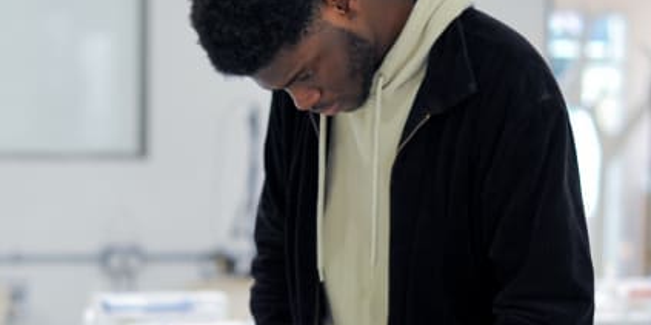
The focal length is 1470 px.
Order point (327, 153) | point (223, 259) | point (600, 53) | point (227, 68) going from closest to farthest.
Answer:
point (227, 68) → point (327, 153) → point (223, 259) → point (600, 53)

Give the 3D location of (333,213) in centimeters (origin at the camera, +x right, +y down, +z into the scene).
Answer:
(1, 6, 168)

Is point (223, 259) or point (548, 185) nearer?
point (548, 185)

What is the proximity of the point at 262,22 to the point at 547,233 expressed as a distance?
1.19 ft

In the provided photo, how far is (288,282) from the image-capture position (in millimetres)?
1790

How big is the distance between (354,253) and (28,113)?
180 inches

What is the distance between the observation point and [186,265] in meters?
6.19

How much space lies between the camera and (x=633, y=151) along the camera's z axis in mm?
7693

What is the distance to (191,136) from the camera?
616 centimetres

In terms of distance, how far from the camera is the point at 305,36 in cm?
147

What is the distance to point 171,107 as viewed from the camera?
20.1 feet

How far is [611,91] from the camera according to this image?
25.2ft

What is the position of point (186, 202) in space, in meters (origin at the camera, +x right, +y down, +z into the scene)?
(-0.58, 0.17, 6.16)

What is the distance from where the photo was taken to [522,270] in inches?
59.3

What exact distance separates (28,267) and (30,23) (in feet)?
3.27

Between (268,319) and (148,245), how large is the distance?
4351 millimetres

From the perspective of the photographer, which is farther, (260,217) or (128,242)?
(128,242)

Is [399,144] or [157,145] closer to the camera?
[399,144]

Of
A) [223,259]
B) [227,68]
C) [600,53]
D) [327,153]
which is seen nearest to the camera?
[227,68]

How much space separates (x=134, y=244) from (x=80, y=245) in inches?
8.7

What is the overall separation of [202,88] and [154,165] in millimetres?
377

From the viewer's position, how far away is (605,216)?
25.0 ft

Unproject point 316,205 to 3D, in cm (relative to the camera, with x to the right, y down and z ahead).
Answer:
(-1, 5, 170)
